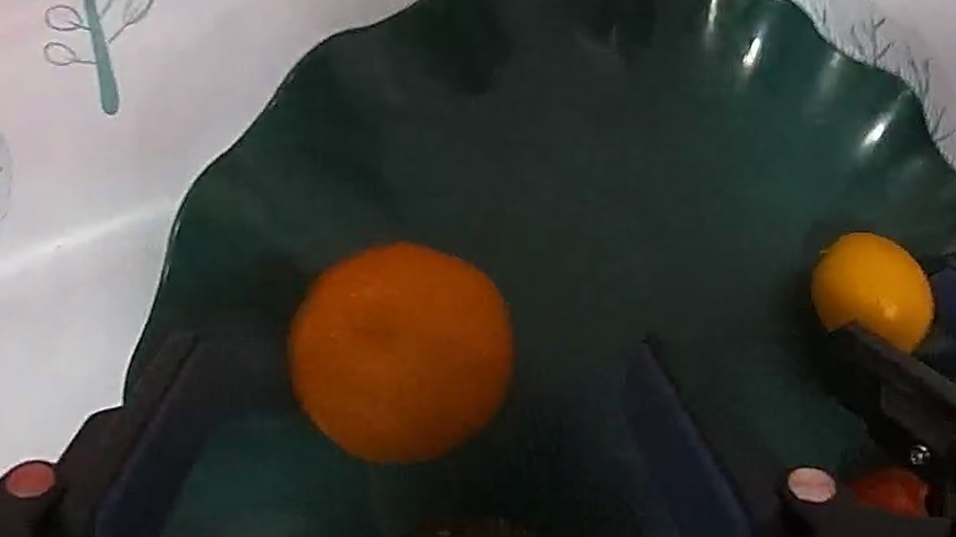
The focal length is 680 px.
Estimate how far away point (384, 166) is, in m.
0.166
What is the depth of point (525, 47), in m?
0.177
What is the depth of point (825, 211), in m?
0.166
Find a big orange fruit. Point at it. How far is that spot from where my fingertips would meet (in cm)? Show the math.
Where the fingertips would meet: at (412, 347), depth ≈ 13.1 cm
Big orange fruit: at (402, 341), depth ≈ 12.5 cm
Forward = object depth - fingertip depth = 12.5 - 13.1 = -0.6 cm
Right of the fingertips ≈ -0.2 cm
Down from the fingertips ≈ -0.2 cm
Straight-line distance = sqrt(forward^2 + right^2 + down^2) = sqrt((-0.6)^2 + (-0.2)^2 + (-0.2)^2) = 0.7 cm
